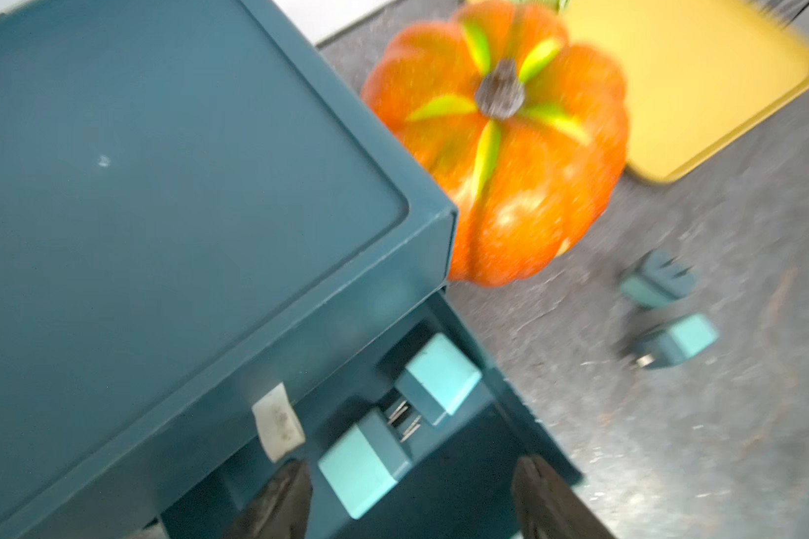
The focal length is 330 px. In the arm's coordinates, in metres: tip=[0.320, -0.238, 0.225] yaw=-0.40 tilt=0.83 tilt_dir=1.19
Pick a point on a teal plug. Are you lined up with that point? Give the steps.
Teal plug: at (669, 345)
Going straight down, the gripper lands at: (415, 440)
Error right in the picture ≈ 0.206 m
Error up in the picture ≈ 0.064 m
Picture right, in the arm's axes = (cos(yaw), sin(yaw)) = (cos(-0.40), sin(-0.40)) = (0.921, -0.389)
Picture up, in the arm's axes = (-sin(yaw), cos(yaw)) = (0.389, 0.921)
Move = error right · picture right + error up · picture up = 0.206 · (0.921, -0.389) + 0.064 · (0.389, 0.921) = (0.215, -0.021) m
Goal = tip + move = (0.320, -0.238) + (0.215, -0.021) = (0.535, -0.259) m
Length of the move = √(0.215² + (-0.021)²) = 0.216 m
Lined up (within 0.02 m)? 0.216 ≥ 0.02, so no
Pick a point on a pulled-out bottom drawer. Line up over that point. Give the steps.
Pulled-out bottom drawer: at (445, 518)
Going straight down, the gripper lands at: (415, 440)
Error right in the picture ≈ 0.018 m
Error up in the picture ≈ -0.043 m
Picture right, in the arm's axes = (cos(yaw), sin(yaw)) = (cos(-0.40), sin(-0.40)) = (0.921, -0.389)
Picture up, in the arm's axes = (-sin(yaw), cos(yaw)) = (0.389, 0.921)
Move = error right · picture right + error up · picture up = 0.018 · (0.921, -0.389) + (-0.043) · (0.389, 0.921) = (0.000, -0.047) m
Goal = tip + move = (0.320, -0.238) + (0.000, -0.047) = (0.320, -0.285) m
Length of the move = √(0.000² + (-0.047)²) = 0.047 m
Lined up to begin with (within 0.02 m)? 0.047 ≥ 0.02, so no
